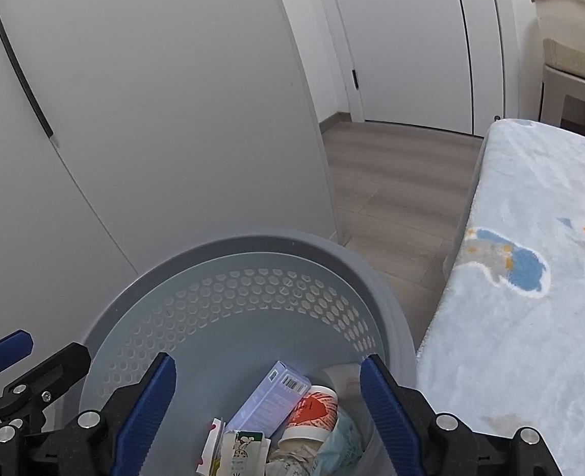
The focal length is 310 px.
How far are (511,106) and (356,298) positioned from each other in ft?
4.625

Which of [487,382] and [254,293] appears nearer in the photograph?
[487,382]

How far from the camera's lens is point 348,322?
243mm

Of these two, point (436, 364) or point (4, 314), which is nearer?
point (436, 364)

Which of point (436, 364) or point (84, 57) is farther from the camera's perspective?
point (84, 57)

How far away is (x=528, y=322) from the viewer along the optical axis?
0.156 metres

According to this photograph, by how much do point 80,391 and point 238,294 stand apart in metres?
0.178

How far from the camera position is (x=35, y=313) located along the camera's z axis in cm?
33.4

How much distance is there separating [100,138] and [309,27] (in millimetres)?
1363

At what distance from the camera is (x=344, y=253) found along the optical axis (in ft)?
0.718

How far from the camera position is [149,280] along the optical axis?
268 millimetres

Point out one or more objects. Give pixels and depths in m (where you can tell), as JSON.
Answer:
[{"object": "pale purple box", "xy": [269, 400], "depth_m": 0.326}, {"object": "small white carton", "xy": [240, 464], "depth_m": 0.270}, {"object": "round grey perforated waste basket", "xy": [248, 252], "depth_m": 0.277}, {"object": "light blue patterned blanket", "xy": [575, 318]}, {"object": "red-and-white paper cup", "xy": [312, 418], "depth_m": 0.310}]

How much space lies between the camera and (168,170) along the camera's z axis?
0.466 meters

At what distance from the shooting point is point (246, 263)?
283 mm

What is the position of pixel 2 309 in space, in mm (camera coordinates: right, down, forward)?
(-406, 84, 290)

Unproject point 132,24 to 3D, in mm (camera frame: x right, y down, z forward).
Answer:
(-223, -326, 339)

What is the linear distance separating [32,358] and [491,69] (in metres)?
1.711

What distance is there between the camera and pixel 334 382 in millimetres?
338
